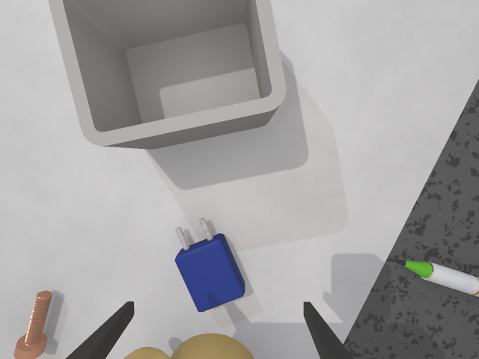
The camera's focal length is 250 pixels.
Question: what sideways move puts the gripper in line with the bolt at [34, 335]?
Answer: Looks like 14.7 cm to the left.

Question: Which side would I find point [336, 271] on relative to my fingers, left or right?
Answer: Right, I think.

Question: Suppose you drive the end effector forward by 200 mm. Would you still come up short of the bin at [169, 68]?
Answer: No.

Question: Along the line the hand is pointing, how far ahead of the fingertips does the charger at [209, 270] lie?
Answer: Approximately 6.4 cm.

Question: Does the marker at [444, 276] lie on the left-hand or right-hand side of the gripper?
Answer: right

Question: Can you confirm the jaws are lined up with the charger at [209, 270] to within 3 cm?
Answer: Yes.

